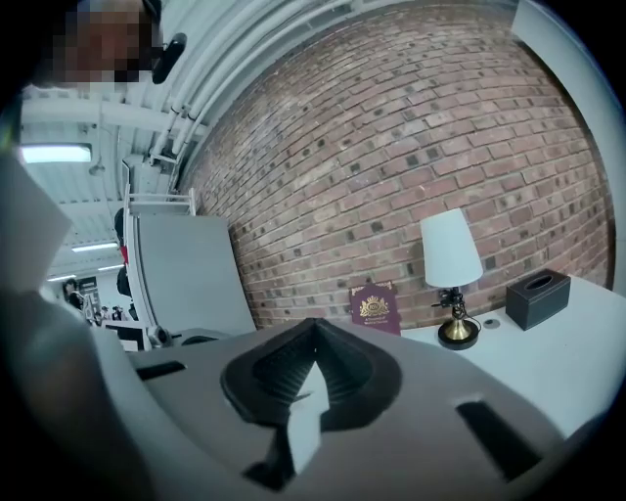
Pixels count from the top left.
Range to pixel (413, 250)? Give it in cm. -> About 44.7 cm.
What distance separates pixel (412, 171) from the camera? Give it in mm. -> About 418 mm.
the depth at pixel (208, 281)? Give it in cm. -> About 66.1 cm.
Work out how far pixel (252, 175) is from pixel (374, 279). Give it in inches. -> About 32.6 in.
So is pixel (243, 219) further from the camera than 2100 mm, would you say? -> No.
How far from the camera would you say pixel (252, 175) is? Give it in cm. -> About 77.2 cm.
